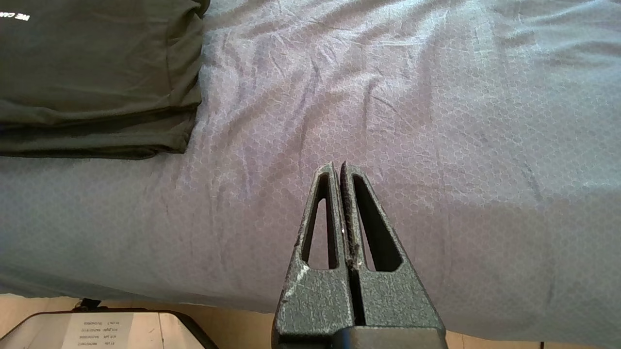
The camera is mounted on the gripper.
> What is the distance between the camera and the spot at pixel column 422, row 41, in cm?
33.7 cm
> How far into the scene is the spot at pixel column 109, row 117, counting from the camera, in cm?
27.4 cm
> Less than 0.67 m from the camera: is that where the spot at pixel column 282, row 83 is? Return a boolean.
true
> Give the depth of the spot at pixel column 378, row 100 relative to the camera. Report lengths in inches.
11.9 in
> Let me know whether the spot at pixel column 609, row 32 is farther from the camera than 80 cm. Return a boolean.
false
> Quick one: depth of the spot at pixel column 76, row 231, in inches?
10.5 in
